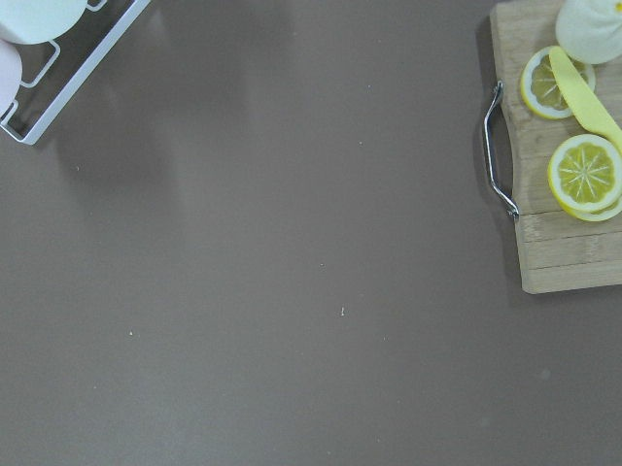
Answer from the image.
Operator: Tell me the distance between the spot at (546, 99) and the spot at (212, 29). Give it in m. Just the number.
Robot: 0.287
Operator: What's the camera's distance to the spot at (212, 29)? Give it in m. Just the number.
Robot: 0.397
Operator: In this picture, how far from the camera is the spot at (532, 376)? Give it in m. Just the number.
Robot: 0.385
Operator: Work out how far the spot at (434, 425) is from the spot at (220, 349). Give it in m. Just the number.
Robot: 0.197
Operator: Is the spot at (434, 425) in excess of 0.2 meters from the lens? Reply YES or NO.
Robot: YES
